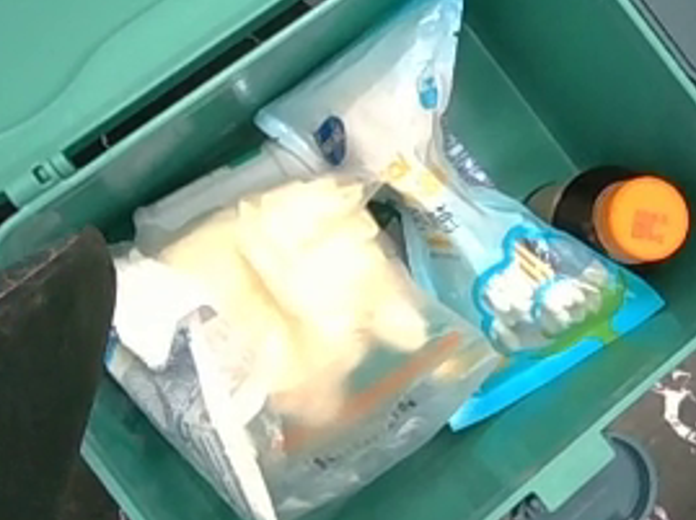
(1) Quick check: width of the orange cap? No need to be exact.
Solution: Probably around 32 millimeters.
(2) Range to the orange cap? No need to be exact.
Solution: Roughly 343 millimeters from the viewpoint.
